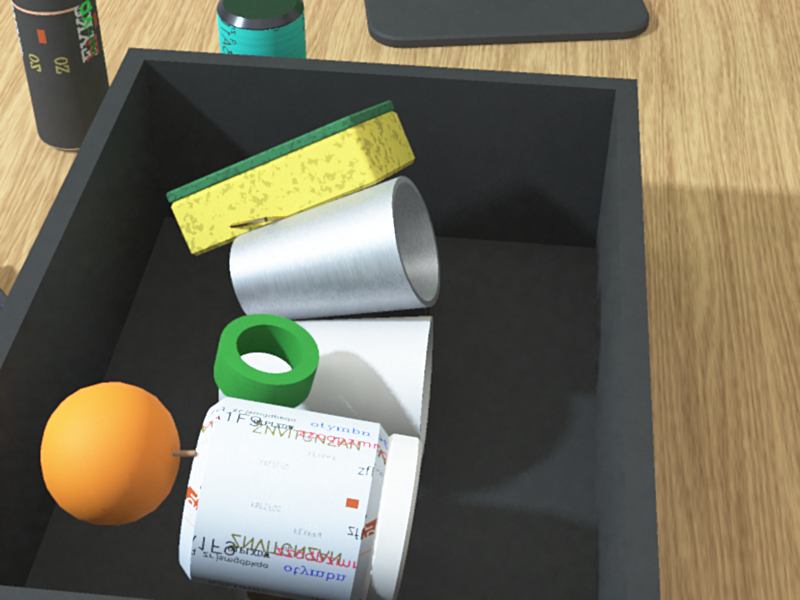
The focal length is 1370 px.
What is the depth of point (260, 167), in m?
0.710
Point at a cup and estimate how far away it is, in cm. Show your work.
Position in the image: (341, 257)
Edge pixels: (241, 304), (434, 234)
Apparent size = √((434 − 241)² + (304 − 234)²) = 205 px
Real size ≈ 10.8 cm
Depth = focal length × real size / apparent size = 1370 × 10.8 / 205 = 72.2 cm
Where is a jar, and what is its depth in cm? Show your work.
Position in the image: (299, 504)
Edge pixels: (188, 485), (411, 524)
Apparent size = √((411 − 188)² + (524 − 485)²) = 226 px
Real size ≈ 9.5 cm
Depth = focal length × real size / apparent size = 1370 × 9.5 / 226 = 57.6 cm
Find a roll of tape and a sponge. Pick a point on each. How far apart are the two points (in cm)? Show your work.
Roll of tape: pixel (273, 343), depth ≈ 65.8 cm
Sponge: pixel (292, 177), depth ≈ 70.5 cm
Difference in the image plane ≈ 8.4 cm
Depth difference = 70.5 − 65.8 = 4.7 cm
Total distance = √(difference in the image plane² + depth difference²) = √(8.4² + 4.7²) = 9.6 cm
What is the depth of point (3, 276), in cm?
83.9
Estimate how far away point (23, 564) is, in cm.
65.8
